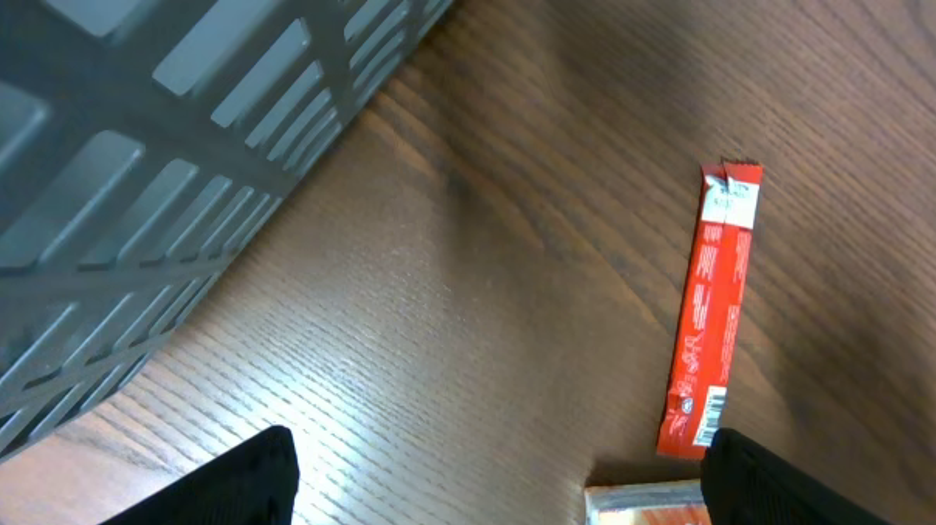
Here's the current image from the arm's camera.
- Does the red stick packet located at x=732, y=178 appear on the right-hand side relative to the gripper?
- Yes.
- Project the fingertip-to-red stick packet located at x=732, y=178 vector onto the approach axis: how long is it? Reply in plain English.
- About 18.9 cm along the axis.
- Please tell me how far I should go up or down in the gripper's frame to center on the red stick packet located at x=732, y=178. Reply in plain English.
- 0.4 cm up in the wrist view.
